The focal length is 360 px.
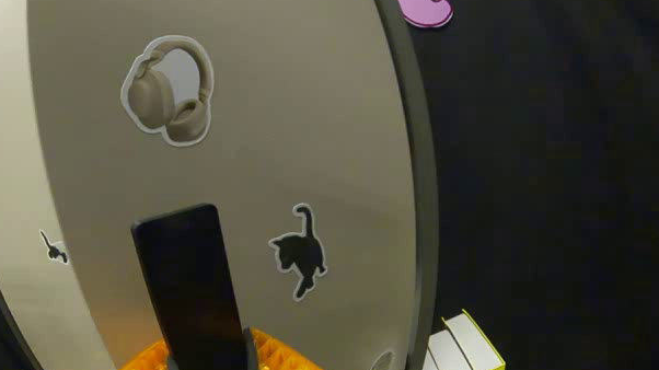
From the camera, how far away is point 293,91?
14.3cm

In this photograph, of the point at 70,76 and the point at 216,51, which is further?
the point at 216,51

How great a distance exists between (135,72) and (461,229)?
69.9 centimetres

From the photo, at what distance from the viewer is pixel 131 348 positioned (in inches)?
4.17

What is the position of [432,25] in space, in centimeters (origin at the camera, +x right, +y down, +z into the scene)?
(24.5, -36.6, 65.9)

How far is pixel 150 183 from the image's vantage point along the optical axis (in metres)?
0.107

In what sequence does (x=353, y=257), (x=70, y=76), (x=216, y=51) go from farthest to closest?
(x=353, y=257), (x=216, y=51), (x=70, y=76)

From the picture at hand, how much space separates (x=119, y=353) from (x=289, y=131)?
124 millimetres

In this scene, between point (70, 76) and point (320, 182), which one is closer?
point (70, 76)

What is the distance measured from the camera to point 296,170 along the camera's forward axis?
0.147 m

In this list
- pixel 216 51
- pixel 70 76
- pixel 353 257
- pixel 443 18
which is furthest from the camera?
pixel 443 18

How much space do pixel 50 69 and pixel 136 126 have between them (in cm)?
3.8

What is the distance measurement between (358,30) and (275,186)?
99mm

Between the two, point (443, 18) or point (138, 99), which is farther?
point (443, 18)

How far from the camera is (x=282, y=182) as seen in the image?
144 mm

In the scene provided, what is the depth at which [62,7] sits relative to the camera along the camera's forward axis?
3.14 inches

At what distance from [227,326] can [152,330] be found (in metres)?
0.031

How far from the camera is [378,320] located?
0.191 meters

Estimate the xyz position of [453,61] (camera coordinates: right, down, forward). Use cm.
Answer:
(27.7, -27.7, 66.6)

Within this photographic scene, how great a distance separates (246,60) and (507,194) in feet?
2.269

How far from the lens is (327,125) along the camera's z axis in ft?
0.509

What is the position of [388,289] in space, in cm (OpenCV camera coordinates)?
(3.6, 6.5, 18.9)

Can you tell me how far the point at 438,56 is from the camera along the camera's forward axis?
0.669 meters
